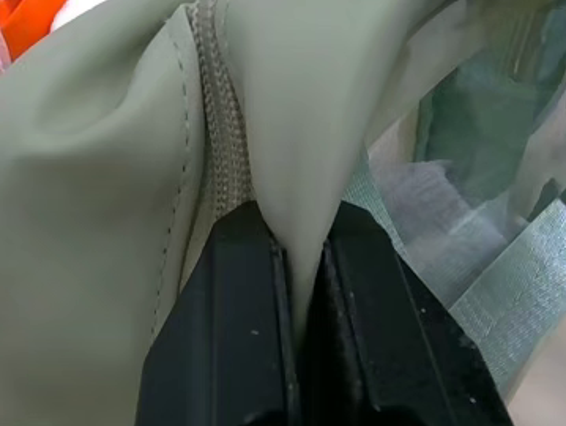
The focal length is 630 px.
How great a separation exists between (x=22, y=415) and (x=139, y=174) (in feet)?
0.176

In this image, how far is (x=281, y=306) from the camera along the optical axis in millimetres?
66

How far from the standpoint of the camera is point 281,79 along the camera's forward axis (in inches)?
3.43

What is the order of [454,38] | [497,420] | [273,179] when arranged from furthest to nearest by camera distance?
[454,38]
[273,179]
[497,420]

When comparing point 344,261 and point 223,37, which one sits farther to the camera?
point 223,37

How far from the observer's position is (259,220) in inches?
3.30

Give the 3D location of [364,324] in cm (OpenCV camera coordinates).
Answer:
(0.8, 1.1, 6.5)

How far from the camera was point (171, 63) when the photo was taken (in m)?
0.097

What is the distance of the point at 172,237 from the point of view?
10.1cm

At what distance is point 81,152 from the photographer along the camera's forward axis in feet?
0.309

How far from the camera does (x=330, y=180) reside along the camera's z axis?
0.079m

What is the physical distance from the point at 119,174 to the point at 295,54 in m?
0.033

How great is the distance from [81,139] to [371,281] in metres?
0.052

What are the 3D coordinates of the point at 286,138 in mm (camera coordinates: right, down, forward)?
(0, -10, 85)

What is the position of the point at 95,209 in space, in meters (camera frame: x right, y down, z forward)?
(-0.030, -0.001, 0.099)

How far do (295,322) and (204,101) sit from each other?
0.040 metres

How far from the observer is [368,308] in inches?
2.61

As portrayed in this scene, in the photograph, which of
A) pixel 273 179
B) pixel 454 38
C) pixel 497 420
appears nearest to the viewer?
pixel 497 420

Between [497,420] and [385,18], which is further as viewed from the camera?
[385,18]

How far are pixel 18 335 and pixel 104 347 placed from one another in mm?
16

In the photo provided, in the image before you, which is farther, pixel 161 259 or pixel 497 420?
pixel 161 259

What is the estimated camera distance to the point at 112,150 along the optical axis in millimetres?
94
